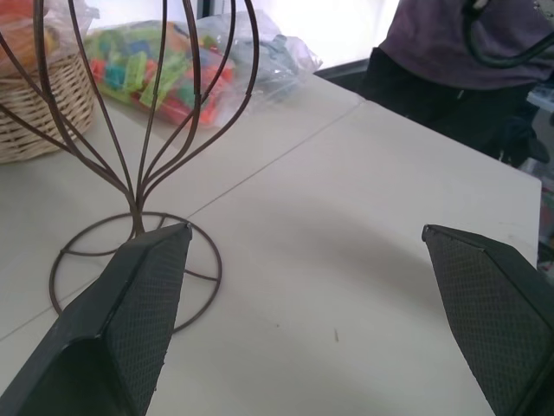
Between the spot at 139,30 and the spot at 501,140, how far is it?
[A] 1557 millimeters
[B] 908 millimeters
[B]

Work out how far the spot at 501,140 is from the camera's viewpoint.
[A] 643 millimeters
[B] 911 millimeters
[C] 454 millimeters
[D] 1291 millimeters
[B]

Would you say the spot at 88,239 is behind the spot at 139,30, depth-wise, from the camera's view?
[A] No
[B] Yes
[A]

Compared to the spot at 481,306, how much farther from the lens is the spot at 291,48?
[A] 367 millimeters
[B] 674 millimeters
[B]

